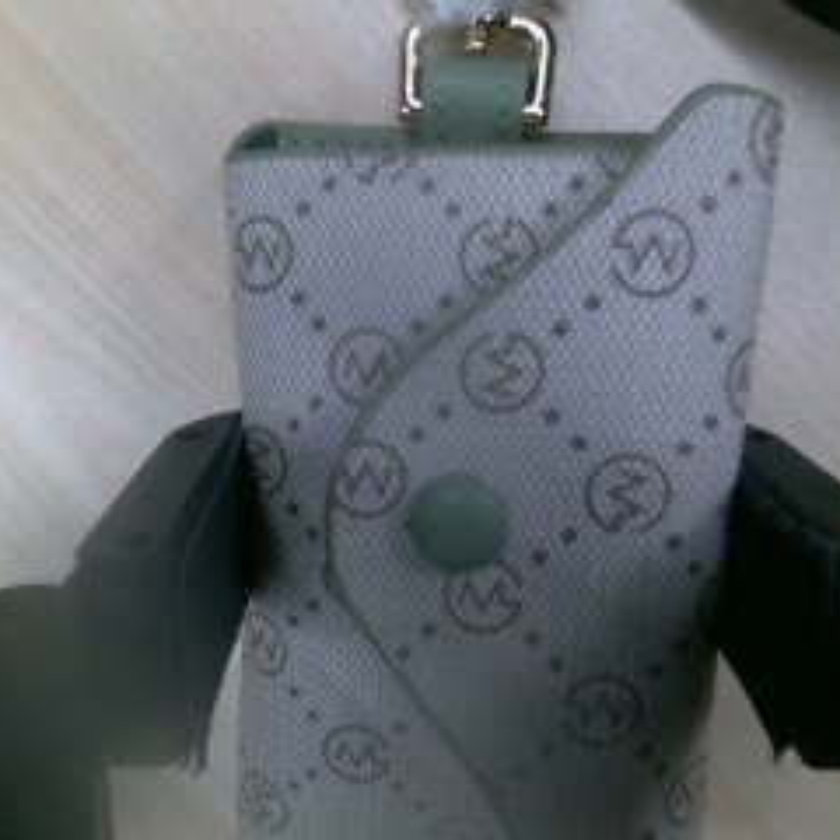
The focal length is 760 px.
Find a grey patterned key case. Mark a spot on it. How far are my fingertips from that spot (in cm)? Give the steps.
Where the fingertips would meet: at (454, 463), depth ≈ 11.2 cm
Grey patterned key case: at (495, 292), depth ≈ 7.7 cm
Forward = object depth - fingertip depth = 7.7 - 11.2 = -3.5 cm
Right of the fingertips ≈ 0.1 cm
Down from the fingertips ≈ -1.9 cm
Straight-line distance = √(forward² + right² + down²) = √((-3.5)² + 0.1² + (-1.9)²) = 4.0 cm
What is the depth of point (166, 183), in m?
0.11
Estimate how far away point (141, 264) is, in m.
0.11
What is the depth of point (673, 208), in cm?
6.5
